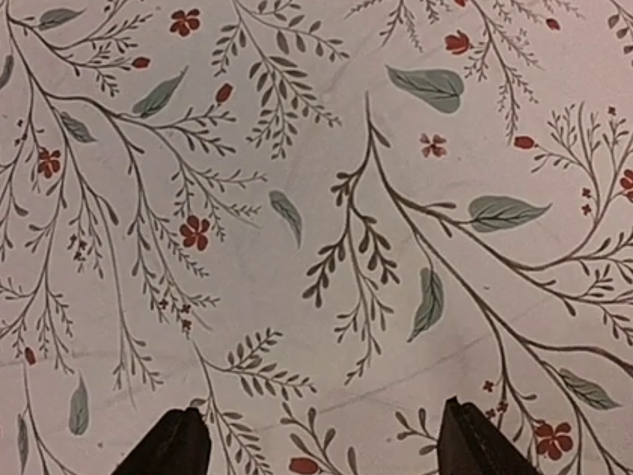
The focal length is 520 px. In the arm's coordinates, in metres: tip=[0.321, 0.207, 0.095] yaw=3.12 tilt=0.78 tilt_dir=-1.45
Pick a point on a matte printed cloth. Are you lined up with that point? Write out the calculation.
Matte printed cloth: pixel (305, 125)
Where the gripper would land, going straight down: (352, 388)
Error right in the image ≈ -0.016 m
Error up in the image ≈ 0.105 m
Image right, in the arm's axes = (cos(yaw), sin(yaw)) = (cos(3.12), sin(3.12)) = (-1.000, 0.022)
Image up, in the arm's axes = (-sin(yaw), cos(yaw)) = (-0.022, -1.000)
Move = error right × image right + error up × image up = -0.016 × (-1.000, 0.022) + 0.105 × (-0.022, -1.000) = (0.014, -0.105) m
Goal = tip + move = (0.321, 0.207) + (0.014, -0.105) = (0.335, 0.102) m
Distance to move = √(0.014² + (-0.105)²) = 0.106 m
Lined up (within 0.02 m)? 0.106 ≥ 0.02, so no
